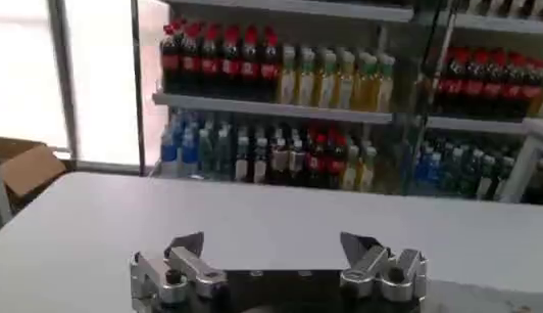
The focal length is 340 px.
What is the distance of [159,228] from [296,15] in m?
1.296

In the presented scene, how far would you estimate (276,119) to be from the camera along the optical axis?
1.513 metres

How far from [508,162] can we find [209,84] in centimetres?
121.1

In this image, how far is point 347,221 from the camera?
1.546 ft

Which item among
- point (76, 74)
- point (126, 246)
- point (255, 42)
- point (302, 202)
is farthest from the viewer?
point (76, 74)

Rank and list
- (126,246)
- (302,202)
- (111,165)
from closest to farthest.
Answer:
(126,246) → (302,202) → (111,165)

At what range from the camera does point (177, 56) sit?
3.881 feet

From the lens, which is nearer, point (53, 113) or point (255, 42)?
point (255, 42)

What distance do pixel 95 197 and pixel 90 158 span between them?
5.764 feet

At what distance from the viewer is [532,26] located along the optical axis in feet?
3.904

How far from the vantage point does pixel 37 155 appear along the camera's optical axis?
172.7 centimetres

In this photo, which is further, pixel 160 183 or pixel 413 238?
pixel 160 183

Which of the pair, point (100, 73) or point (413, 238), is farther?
point (100, 73)

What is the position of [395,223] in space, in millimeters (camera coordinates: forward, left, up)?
(479, -173, -93)

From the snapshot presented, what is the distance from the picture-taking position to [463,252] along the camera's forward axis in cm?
43.6

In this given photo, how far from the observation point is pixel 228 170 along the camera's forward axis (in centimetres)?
134.5

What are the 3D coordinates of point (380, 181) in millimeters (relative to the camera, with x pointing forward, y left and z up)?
(1364, -430, -99)

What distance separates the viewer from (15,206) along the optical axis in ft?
5.418

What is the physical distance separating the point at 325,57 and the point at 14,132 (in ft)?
6.167

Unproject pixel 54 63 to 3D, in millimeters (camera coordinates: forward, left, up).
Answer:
(1775, 1190, 507)

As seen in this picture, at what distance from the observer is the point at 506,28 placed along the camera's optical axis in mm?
1190

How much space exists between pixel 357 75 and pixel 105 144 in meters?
1.500

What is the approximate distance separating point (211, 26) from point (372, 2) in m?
0.595
